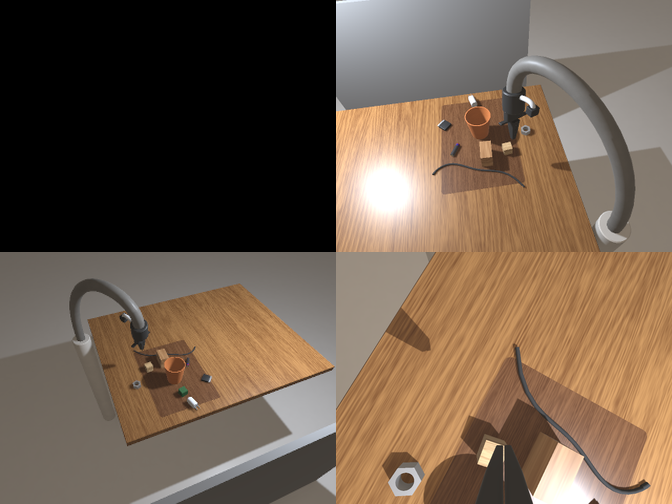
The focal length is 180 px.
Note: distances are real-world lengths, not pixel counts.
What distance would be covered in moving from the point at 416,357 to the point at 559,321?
0.220m

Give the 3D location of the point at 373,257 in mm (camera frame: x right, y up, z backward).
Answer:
(-681, 630, -919)

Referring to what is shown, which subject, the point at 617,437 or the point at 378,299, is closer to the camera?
the point at 617,437

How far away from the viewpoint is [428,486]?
23.0 cm

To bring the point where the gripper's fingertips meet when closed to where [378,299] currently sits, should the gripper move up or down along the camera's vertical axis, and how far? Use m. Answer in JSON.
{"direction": "up", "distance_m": 0.465}

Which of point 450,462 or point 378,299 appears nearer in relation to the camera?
point 450,462

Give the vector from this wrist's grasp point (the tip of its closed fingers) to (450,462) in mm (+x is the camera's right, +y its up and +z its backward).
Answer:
(-71, -55, -97)

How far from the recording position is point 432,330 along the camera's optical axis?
0.244 metres

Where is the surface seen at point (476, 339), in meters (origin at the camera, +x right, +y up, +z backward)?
(-0.039, 0.056, -0.255)

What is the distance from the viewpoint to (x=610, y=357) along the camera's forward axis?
0.292m

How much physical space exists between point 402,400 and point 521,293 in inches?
9.08

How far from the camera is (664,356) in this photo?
1.026 ft

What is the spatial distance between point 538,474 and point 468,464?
0.095 metres

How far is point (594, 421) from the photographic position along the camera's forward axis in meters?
0.279

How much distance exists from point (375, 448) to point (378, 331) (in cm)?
88.9

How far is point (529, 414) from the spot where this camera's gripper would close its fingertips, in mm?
126

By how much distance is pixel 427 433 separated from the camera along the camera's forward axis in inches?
9.23

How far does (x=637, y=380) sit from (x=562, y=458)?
20.2cm

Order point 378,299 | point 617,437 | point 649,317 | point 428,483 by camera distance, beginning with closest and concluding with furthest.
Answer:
point 428,483 → point 617,437 → point 649,317 → point 378,299

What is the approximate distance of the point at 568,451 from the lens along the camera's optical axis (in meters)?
0.209

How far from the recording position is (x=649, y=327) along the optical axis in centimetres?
31.1

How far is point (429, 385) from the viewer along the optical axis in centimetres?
23.9

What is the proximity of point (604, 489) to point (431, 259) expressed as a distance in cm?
43.1

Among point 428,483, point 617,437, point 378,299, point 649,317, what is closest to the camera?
point 428,483

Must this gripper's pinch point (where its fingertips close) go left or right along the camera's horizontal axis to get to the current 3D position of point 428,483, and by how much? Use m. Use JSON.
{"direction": "left", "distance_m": 0.099}

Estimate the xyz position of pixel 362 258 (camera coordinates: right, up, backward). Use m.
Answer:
(-0.731, 0.618, -0.909)
